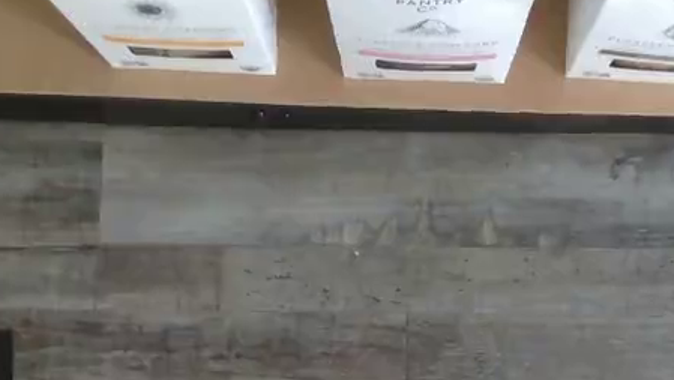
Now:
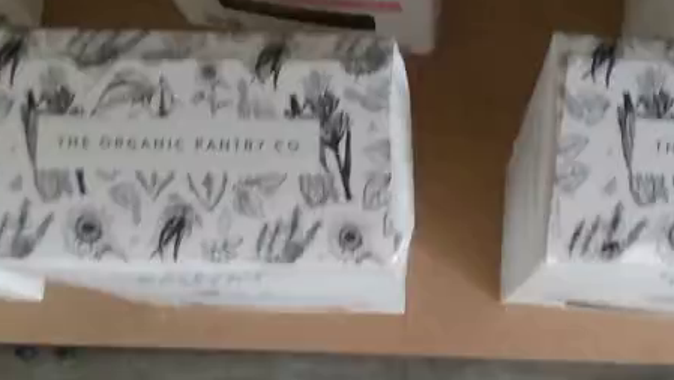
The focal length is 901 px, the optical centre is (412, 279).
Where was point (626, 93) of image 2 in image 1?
out of view
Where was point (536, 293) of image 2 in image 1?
[597, 46]
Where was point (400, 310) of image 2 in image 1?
[503, 78]
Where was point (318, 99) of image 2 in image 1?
out of view
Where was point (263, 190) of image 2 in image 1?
out of view
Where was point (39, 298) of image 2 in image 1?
[274, 72]
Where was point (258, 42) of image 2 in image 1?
out of view
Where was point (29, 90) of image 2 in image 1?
out of view
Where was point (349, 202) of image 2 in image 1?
out of view
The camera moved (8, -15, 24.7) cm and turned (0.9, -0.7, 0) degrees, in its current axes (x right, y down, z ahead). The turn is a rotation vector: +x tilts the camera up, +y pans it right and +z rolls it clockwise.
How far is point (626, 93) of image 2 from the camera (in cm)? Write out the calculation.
Match in image 1: out of view, so can't triangulate
Estimated depth ≈ 24.5 cm
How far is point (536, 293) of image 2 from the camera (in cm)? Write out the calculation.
Match in image 1: (597, 46)
Lens distortion: small
Without the rotation = (597, 46) rotated by (-0.9, 0.7, 0) degrees = (608, 60)
Parallax in y = 60 - 293 = -233 px
Pixels from centre = 60 - 279 = -219 px
Depth = (focal length · move down - pixels from centre · move ahead) / parallax = (901 · (-15) - (-219) · 24.7) / (-233) = (-13515 - (-5409.3)) / (-233) = -8105.7 / (-233) = 34.8 cm
